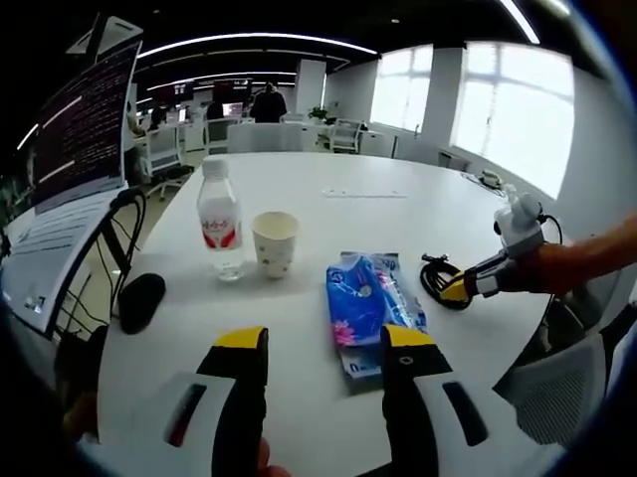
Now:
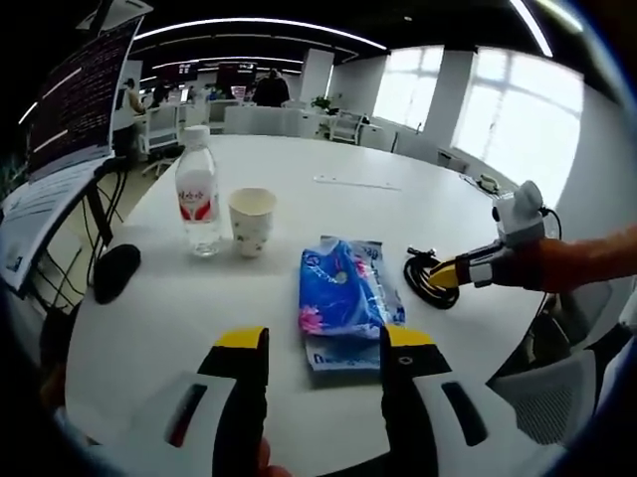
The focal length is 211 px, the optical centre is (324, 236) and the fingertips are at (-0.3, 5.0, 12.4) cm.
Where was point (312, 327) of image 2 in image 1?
[346, 339]
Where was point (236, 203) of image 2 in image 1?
[260, 228]
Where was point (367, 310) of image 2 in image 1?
[394, 319]
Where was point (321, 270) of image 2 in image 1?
[347, 286]
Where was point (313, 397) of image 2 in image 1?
[348, 403]
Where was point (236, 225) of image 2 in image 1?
[261, 249]
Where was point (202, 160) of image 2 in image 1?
[223, 189]
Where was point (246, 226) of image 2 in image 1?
[271, 250]
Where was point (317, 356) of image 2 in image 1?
[352, 365]
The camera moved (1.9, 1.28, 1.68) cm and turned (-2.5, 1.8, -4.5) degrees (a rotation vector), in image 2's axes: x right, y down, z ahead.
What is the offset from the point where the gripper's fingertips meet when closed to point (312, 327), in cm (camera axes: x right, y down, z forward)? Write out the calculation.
Match in image 1: (346, 339)
Lens distortion: too large to triangulate
Estimated depth ~ 18.9 cm
Right of the camera ~ -1.2 cm
Down from the camera ~ 8.7 cm
From the fingertips = (right, down, depth) - fingertips = (-1.2, 8.7, 18.9) - (-0.3, 5.0, 12.4) = (-0.9, 3.7, 6.5) cm
Between the fingers? no
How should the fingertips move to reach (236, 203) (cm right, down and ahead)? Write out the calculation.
Match in image 1: (260, 228)
Lens distortion: too large to triangulate
Estimated depth ~ 26.7 cm
Right of the camera ~ -12.0 cm
Down from the camera ~ -4.5 cm
From the fingertips = (right, down, depth) - fingertips = (-12.0, -4.5, 26.7) - (-0.3, 5.0, 12.4) = (-11.7, -9.5, 14.3) cm
Between the fingers? no
